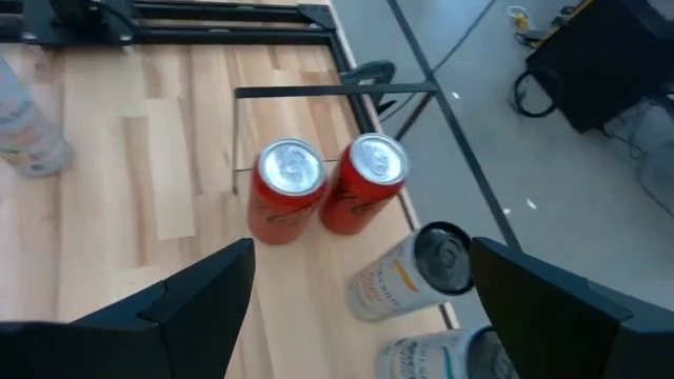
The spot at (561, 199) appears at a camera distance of 176.5 cm.
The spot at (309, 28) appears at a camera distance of 58.2 cm.
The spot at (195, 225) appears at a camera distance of 40.3 cm.
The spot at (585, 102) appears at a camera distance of 195.9 cm.
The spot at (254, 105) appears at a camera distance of 50.3 cm.
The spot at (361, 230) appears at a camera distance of 38.8 cm.
